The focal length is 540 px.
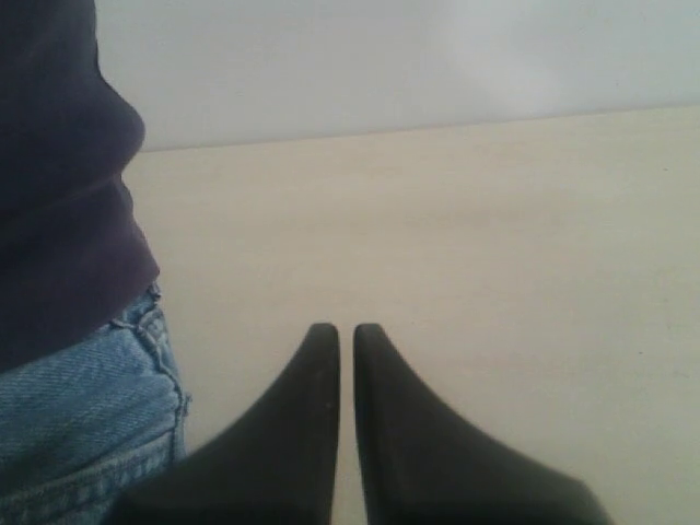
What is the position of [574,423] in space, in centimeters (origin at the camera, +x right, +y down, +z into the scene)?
(13.0, 10.6, 31.2)

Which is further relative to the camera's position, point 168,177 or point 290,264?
point 168,177

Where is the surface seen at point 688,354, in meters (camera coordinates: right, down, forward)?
(0.214, 0.074, 0.343)

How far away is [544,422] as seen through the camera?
1.030 feet

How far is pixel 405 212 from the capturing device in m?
0.520

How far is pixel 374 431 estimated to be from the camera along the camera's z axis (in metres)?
0.074

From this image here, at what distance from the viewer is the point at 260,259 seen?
473 mm

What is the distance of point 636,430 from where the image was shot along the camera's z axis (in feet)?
0.996

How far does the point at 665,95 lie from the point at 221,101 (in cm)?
51.6

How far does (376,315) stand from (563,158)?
311 mm

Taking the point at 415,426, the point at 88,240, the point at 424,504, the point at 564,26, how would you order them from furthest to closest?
the point at 564,26
the point at 88,240
the point at 415,426
the point at 424,504

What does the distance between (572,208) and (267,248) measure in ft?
0.923

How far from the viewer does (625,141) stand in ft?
1.958

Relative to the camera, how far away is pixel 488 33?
0.590 m

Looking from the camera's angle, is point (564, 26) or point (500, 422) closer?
point (500, 422)

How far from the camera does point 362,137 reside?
0.666 metres

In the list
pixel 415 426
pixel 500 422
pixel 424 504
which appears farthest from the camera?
pixel 500 422

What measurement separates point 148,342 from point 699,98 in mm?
692

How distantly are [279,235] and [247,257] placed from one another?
0.041m

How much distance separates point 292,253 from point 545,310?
21.4cm

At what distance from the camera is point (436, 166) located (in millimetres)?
594

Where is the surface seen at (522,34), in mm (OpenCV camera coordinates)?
(191, -224, 597)

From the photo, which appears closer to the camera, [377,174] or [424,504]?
[424,504]
